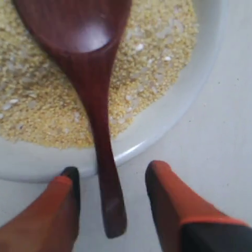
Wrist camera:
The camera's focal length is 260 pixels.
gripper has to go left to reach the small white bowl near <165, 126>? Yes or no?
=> No
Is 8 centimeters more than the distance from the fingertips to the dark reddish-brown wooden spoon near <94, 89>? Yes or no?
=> Yes
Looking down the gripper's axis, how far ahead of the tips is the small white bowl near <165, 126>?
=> About 0.021 meters.
